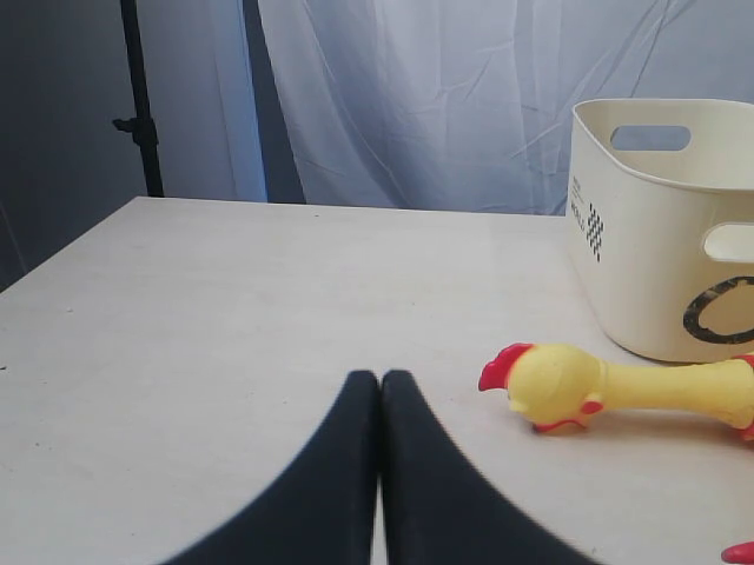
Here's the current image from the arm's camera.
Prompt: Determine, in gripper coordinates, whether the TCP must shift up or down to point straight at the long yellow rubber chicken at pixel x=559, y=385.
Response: In the gripper's own frame, the vertical direction toward the long yellow rubber chicken at pixel x=559, y=385 is down.

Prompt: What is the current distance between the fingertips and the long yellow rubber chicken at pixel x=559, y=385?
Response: Around 259mm to the long yellow rubber chicken at pixel x=559, y=385.

